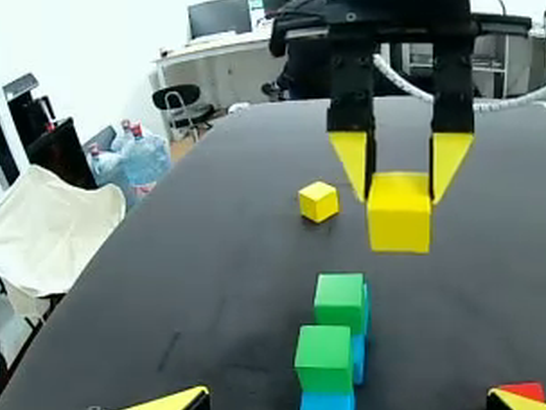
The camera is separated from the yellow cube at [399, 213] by 7 inches.
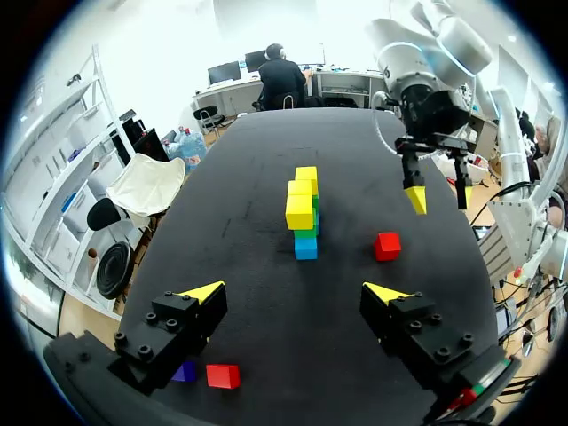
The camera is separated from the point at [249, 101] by 108 inches.
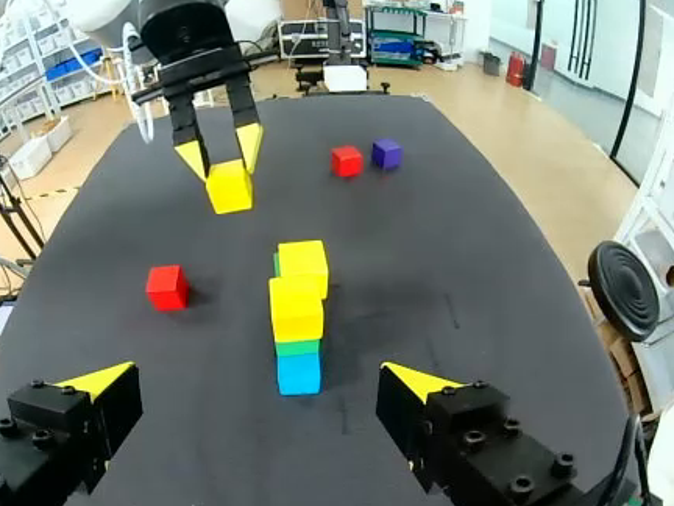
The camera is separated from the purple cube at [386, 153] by 17 inches.
